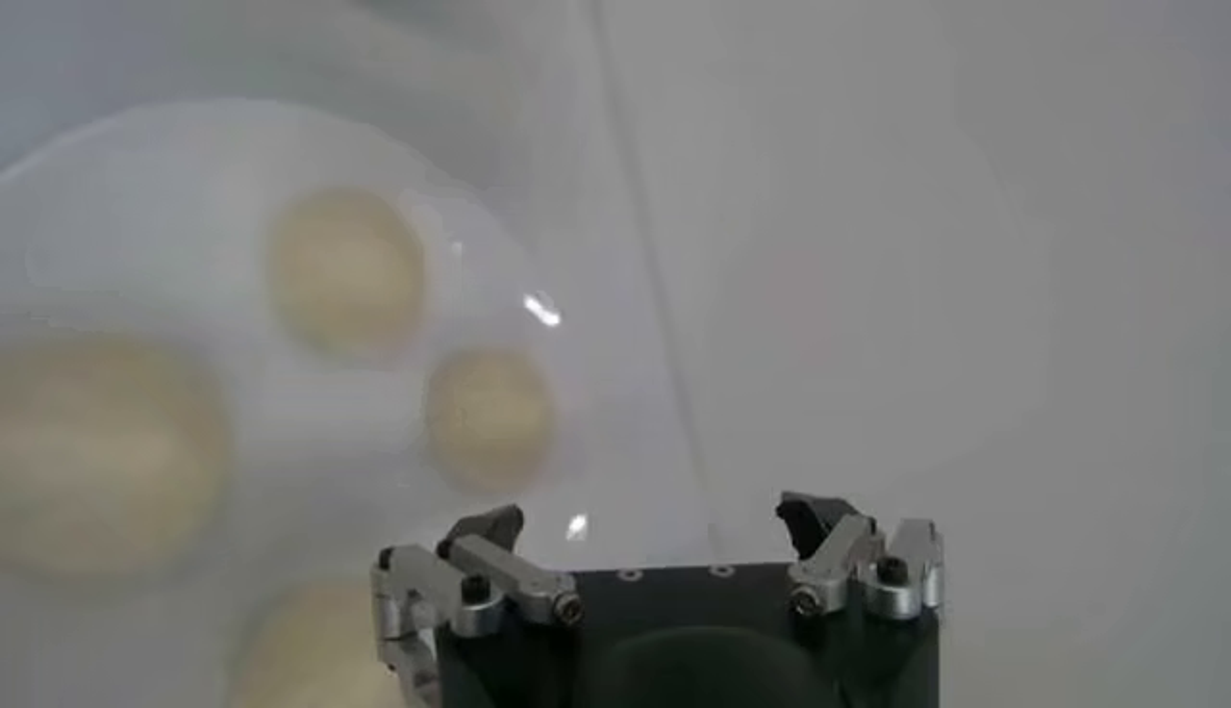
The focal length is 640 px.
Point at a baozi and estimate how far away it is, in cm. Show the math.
Location: (485, 412)
Opposite edges: (488, 349), (488, 491)
Apparent size = 491 - 349 = 142 px
Physical size: about 9.1 cm
Distance from the camera = focal length * physical size / apparent size = 640 * 9.1 / 142 = 41.0 cm
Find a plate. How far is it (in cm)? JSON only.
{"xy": [195, 176], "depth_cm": 28.2}
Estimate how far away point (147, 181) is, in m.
0.265
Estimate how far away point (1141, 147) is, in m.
0.392
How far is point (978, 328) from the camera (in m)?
0.457
